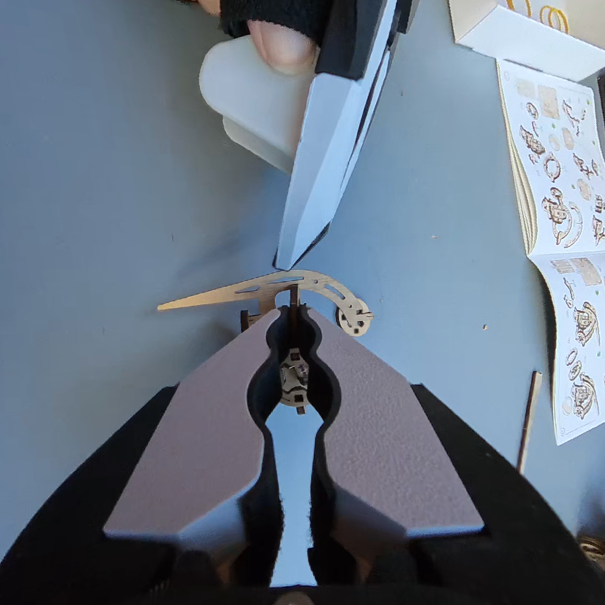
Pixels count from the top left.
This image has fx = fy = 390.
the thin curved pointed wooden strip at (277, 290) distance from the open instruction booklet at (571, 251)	31cm
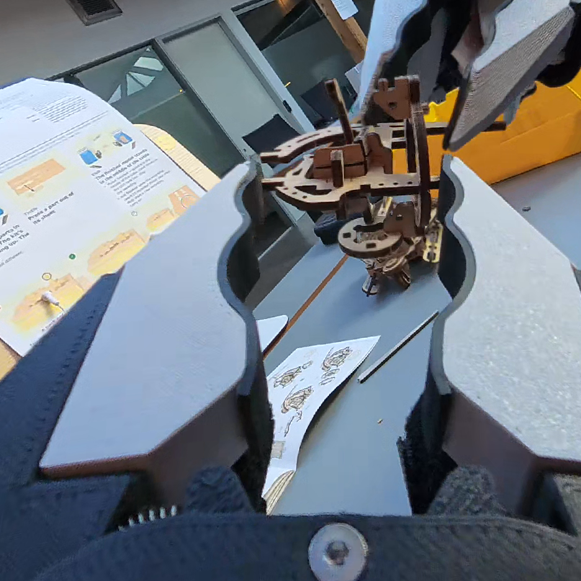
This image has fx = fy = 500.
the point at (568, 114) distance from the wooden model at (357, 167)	48cm
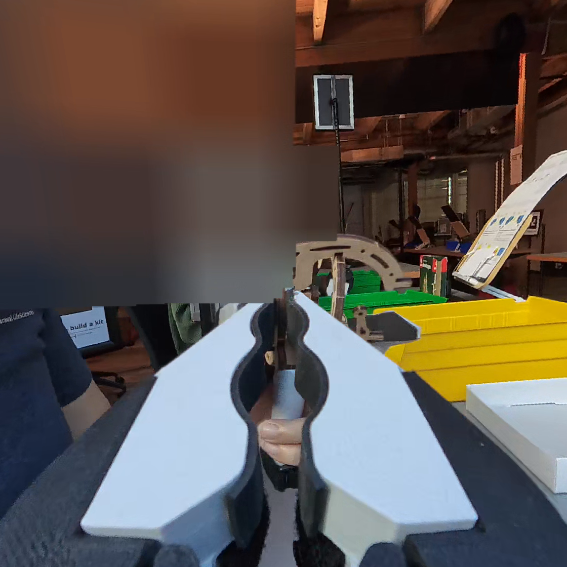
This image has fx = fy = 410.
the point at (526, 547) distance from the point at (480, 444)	2cm
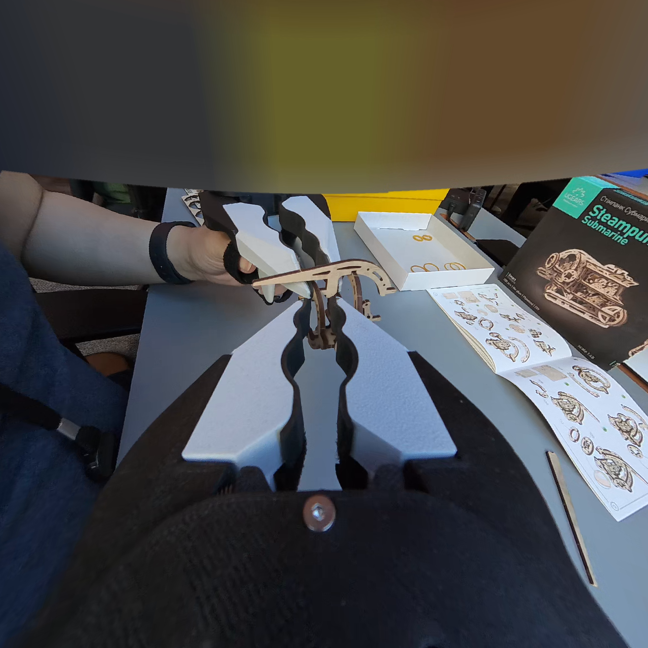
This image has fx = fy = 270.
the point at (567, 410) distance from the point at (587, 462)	5cm
